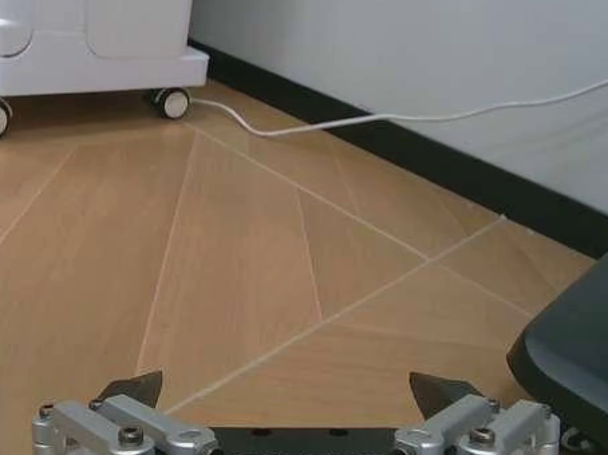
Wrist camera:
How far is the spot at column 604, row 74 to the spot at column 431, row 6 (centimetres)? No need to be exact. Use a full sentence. A string stretched from the spot at column 604, row 74 to the spot at column 431, row 6 would measure 25cm.
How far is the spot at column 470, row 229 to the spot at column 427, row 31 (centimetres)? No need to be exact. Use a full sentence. A string stretched from the spot at column 470, row 229 to the spot at column 427, row 31 would measure 30cm.
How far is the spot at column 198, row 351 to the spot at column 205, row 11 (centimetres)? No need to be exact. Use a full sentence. A string stretched from the spot at column 198, row 351 to the spot at column 205, row 11 would measure 86cm.
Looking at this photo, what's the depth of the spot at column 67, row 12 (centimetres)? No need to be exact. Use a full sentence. The image puts the spot at column 67, row 12 at a depth of 59cm.
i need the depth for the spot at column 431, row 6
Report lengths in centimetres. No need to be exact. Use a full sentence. The camera is separated from the spot at column 431, row 6 by 78cm.
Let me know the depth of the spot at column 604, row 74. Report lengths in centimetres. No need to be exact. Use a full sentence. From the viewpoint of this photo, the spot at column 604, row 74 is 67cm away.
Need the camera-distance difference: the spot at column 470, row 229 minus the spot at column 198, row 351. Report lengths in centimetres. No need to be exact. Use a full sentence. The depth gap between the spot at column 198, row 351 and the farther spot at column 470, row 229 is 33cm.
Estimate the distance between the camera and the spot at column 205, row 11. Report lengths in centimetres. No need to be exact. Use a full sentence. The spot at column 205, row 11 is at a depth of 105cm.
